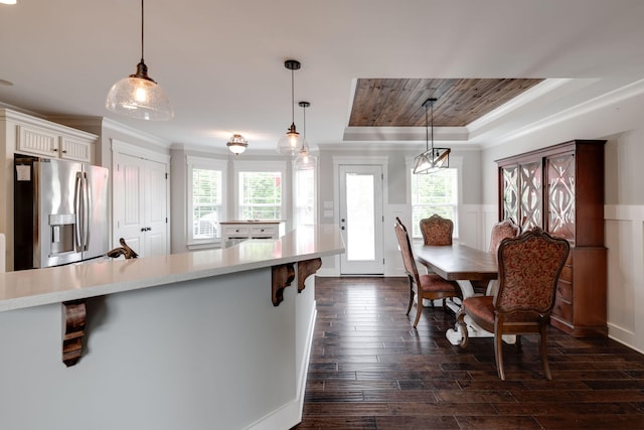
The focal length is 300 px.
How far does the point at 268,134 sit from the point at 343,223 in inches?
79.5

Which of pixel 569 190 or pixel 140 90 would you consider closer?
pixel 140 90

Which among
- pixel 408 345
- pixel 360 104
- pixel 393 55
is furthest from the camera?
pixel 360 104

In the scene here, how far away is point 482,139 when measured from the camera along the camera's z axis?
16.4 feet

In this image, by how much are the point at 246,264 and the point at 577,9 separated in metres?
2.25

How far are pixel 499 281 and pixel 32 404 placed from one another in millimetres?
2561

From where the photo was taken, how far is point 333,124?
411 centimetres

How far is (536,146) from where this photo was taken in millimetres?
4066

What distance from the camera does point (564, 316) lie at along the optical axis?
123 inches

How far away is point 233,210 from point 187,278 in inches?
196

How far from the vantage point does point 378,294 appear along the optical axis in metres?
4.44

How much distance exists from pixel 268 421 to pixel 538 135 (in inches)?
179

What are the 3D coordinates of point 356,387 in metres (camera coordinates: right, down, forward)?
(0.25, 1.24, 2.18)

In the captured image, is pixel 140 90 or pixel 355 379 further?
pixel 355 379

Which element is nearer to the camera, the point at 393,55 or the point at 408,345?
the point at 393,55

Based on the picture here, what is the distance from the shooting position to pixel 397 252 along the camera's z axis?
5488mm

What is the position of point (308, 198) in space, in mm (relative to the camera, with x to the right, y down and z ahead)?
(-260, -308, 5805)

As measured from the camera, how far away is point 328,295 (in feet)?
14.5

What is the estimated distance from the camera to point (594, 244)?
3.03 m

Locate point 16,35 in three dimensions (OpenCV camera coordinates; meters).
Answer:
(-2.02, -1.19, 2.01)

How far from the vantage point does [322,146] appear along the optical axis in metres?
5.43

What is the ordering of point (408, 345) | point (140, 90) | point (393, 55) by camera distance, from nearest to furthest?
point (140, 90) < point (393, 55) < point (408, 345)

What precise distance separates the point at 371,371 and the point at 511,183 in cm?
326
